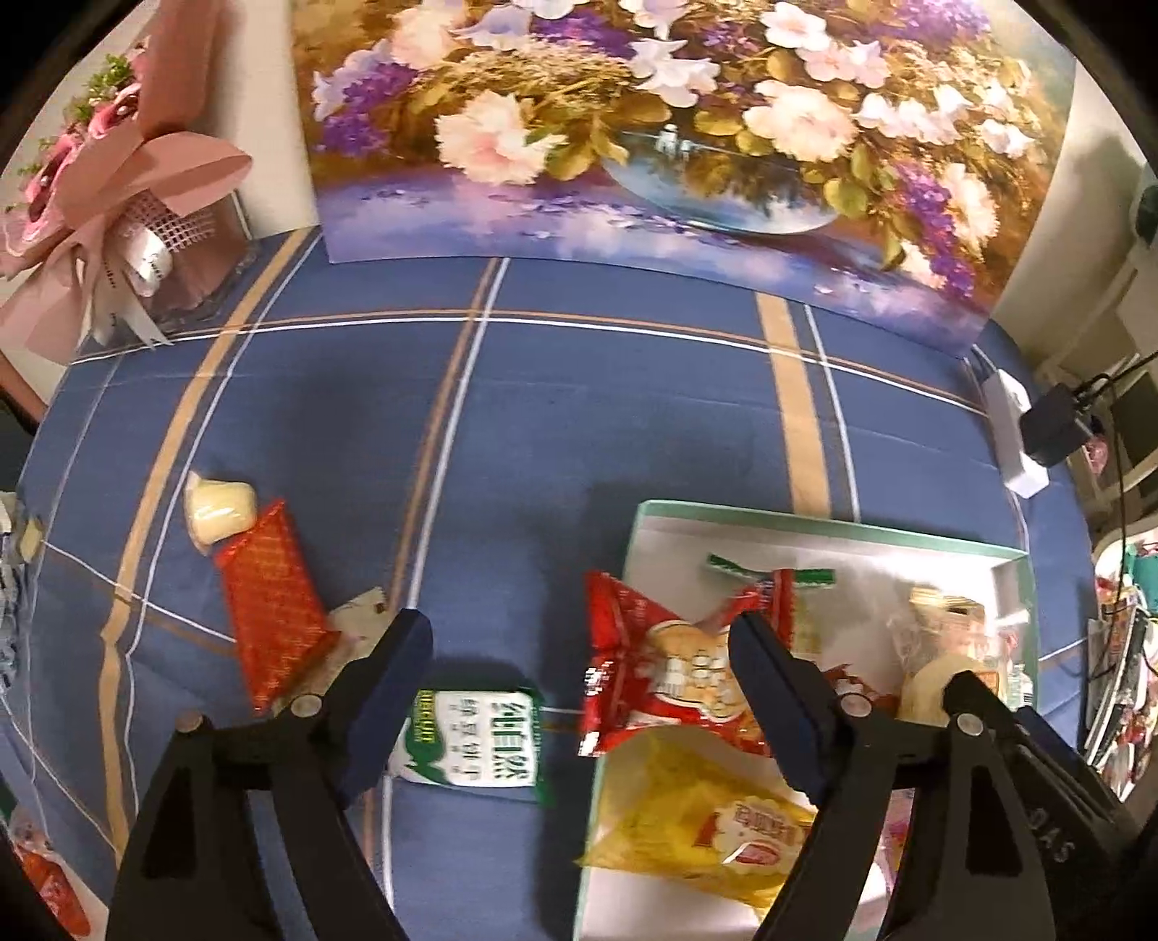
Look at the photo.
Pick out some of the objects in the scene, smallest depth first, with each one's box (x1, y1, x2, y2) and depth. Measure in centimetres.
- yellow snack package: [579, 737, 814, 913]; 12.2 cm
- red snack package: [580, 570, 793, 756]; 14.0 cm
- red snack package: [823, 663, 900, 717]; 15.0 cm
- green and white biscuit package: [389, 690, 541, 788]; 15.3 cm
- red snack package: [216, 501, 341, 712]; 16.2 cm
- cream wrapped candy: [185, 473, 257, 553]; 18.0 cm

